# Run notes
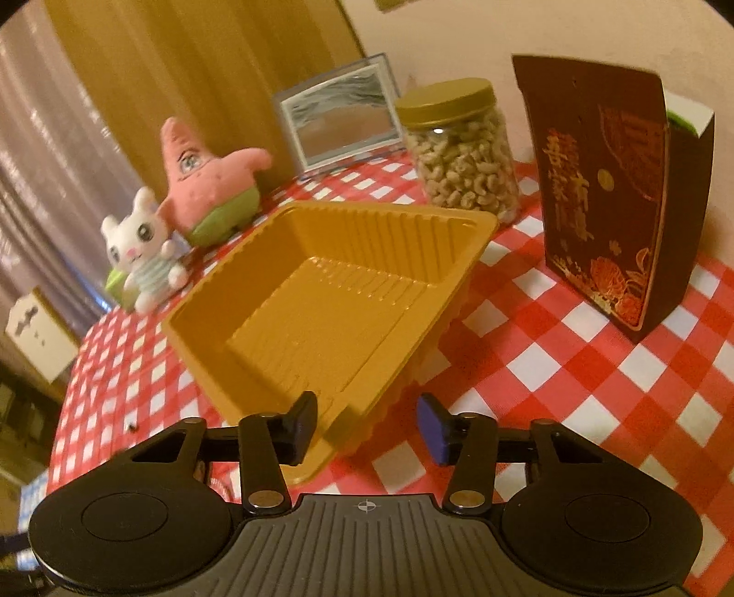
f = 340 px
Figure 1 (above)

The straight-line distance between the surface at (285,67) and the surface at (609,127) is 60.3 cm.
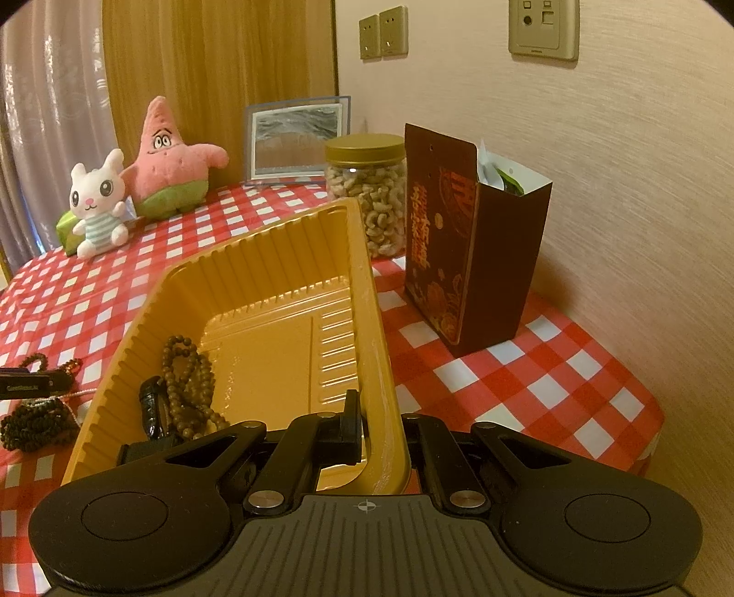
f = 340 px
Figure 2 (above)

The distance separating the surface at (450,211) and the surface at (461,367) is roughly 12.3 cm.
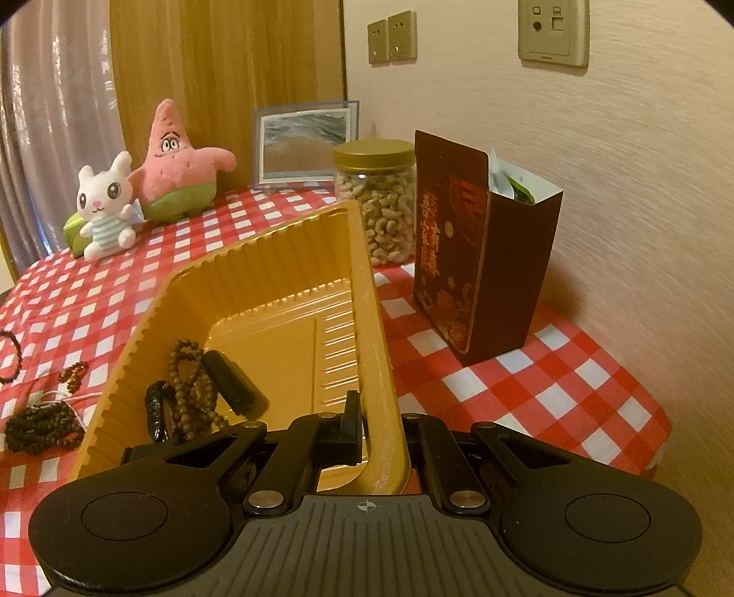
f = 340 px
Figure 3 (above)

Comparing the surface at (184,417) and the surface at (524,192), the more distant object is the surface at (524,192).
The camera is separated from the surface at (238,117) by 59.3 cm.
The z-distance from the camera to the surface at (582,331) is 29.1 cm.
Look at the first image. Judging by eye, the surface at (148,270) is 46.2 cm from the camera.
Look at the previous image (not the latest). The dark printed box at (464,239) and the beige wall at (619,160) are 15.9 cm apart.
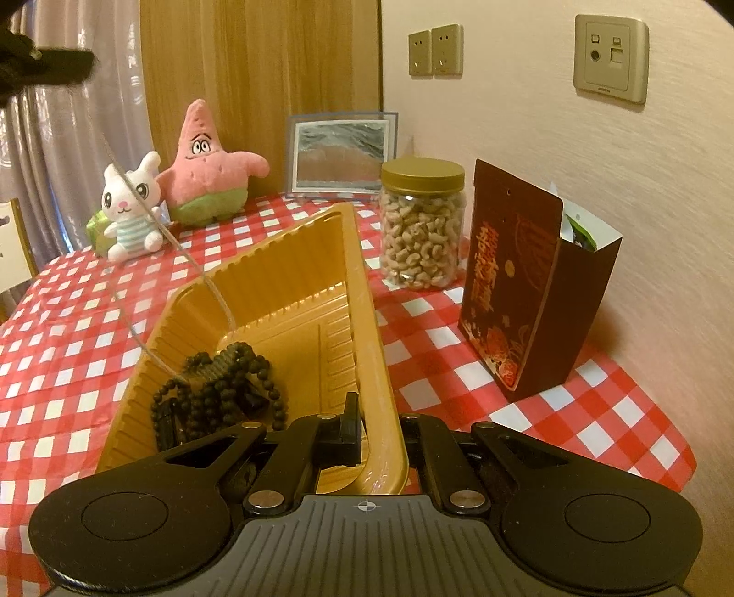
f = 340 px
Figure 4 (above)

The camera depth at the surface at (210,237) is 54.6 cm.
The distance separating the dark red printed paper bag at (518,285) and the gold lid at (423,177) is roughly 16.0 cm.
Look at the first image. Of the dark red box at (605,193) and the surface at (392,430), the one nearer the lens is the dark red box at (605,193).
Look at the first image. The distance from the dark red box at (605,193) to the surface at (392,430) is 19.1 cm.
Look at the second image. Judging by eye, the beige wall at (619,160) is 19.8 cm from the camera.
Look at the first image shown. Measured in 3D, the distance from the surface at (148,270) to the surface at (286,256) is 26.7 cm.
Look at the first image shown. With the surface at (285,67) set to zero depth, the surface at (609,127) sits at -39.1 cm.
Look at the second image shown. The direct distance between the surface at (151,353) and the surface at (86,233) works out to 45.5 cm.
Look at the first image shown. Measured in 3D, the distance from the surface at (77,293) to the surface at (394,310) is 168.3 cm.
